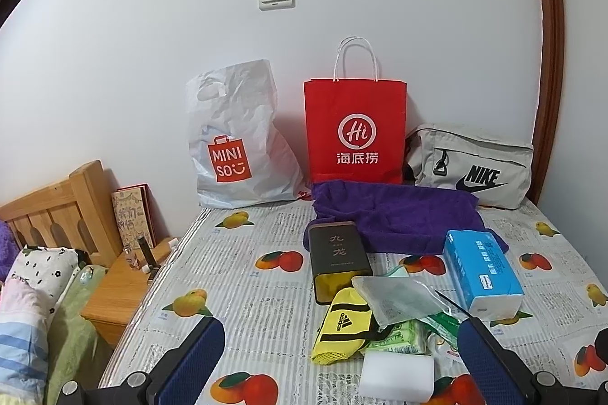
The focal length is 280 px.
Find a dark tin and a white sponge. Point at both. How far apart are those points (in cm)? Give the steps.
Dark tin: pixel (338, 251), depth ≈ 39.8 cm
White sponge: pixel (399, 376), depth ≈ 27.1 cm
Offset across the image ≈ 14.8 cm
Depth offset = 39.8 - 27.1 = 12.7 cm
Distance = sqrt(offset across the image^2 + depth offset^2) = sqrt(14.8^2 + 12.7^2) = 19.5 cm
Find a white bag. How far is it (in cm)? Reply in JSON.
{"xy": [238, 143], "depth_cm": 50.7}
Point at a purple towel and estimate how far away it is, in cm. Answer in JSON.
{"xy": [391, 215], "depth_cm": 58.5}
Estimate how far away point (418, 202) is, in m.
0.634
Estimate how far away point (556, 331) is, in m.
0.325
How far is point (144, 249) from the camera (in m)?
0.665
